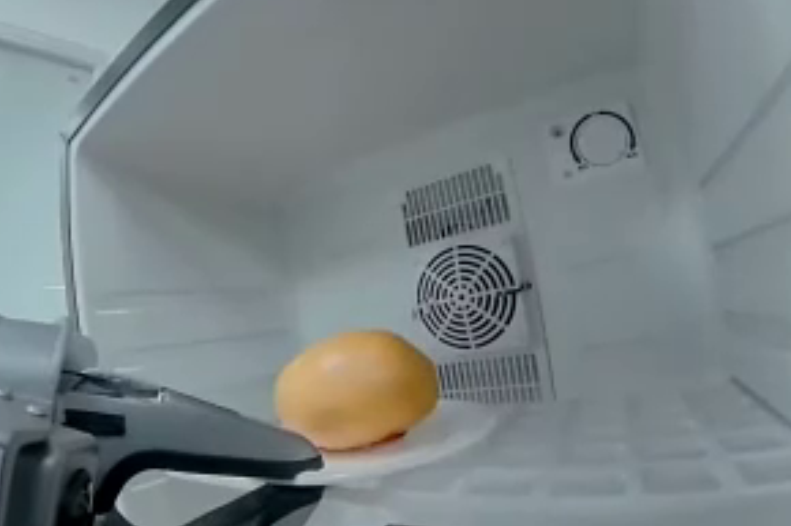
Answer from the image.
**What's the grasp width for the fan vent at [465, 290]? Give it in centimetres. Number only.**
8.1

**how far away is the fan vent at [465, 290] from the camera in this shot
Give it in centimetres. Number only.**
31.9

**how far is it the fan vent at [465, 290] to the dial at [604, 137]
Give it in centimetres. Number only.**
15.3

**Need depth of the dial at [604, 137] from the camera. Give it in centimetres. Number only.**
25.8

